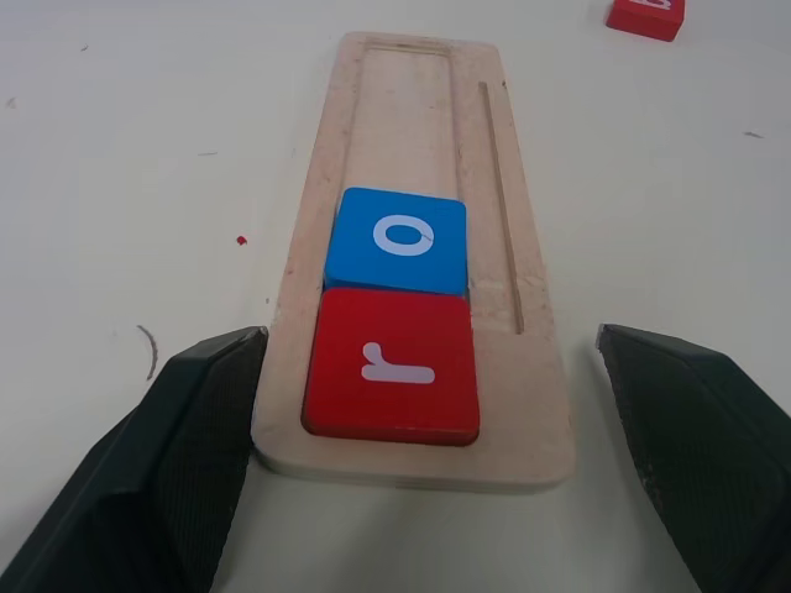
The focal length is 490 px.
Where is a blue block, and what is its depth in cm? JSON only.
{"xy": [402, 241], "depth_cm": 11.0}
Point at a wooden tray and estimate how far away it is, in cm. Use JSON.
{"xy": [415, 120], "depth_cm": 15.9}
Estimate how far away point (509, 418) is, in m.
0.093
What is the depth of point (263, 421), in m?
0.087
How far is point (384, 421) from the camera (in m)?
0.084
